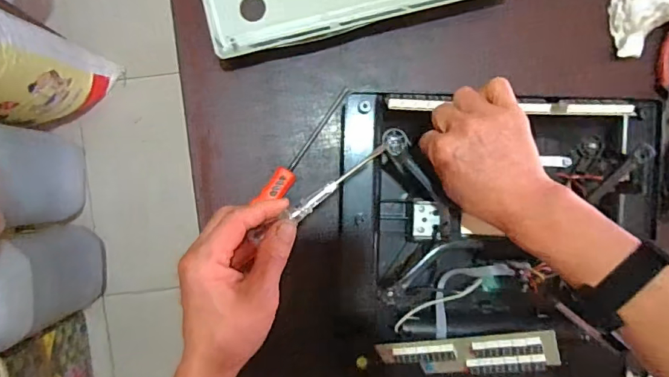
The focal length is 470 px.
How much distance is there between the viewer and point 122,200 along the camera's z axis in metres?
1.332

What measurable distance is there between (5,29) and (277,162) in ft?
2.460

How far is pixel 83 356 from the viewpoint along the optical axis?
121.1cm

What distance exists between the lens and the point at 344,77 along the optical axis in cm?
54.9

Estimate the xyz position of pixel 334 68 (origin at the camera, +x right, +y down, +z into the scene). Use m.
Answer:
(-0.001, -0.141, 0.550)

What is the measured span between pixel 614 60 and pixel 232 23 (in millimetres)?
441

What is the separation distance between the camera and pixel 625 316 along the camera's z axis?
0.331m

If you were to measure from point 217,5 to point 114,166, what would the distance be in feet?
3.078

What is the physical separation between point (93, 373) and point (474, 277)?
1.163 meters

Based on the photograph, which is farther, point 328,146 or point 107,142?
point 107,142

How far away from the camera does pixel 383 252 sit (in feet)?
1.766

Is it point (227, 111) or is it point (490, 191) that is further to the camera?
point (227, 111)

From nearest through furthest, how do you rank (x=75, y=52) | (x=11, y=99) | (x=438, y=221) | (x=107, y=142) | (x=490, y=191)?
(x=490, y=191) < (x=438, y=221) < (x=11, y=99) < (x=75, y=52) < (x=107, y=142)

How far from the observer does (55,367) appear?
1098 mm

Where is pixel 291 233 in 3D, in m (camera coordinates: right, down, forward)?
(-0.034, 0.035, 0.362)

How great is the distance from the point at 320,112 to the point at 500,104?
8.38 inches

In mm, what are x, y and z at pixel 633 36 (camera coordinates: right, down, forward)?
(328, -167, 532)

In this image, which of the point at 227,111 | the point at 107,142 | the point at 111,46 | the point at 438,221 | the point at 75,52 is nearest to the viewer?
the point at 438,221

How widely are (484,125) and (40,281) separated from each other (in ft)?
3.097

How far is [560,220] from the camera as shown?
36.2 centimetres

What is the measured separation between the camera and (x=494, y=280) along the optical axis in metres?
0.514

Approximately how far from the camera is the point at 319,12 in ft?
1.809

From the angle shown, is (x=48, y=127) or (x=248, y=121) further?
(x=48, y=127)
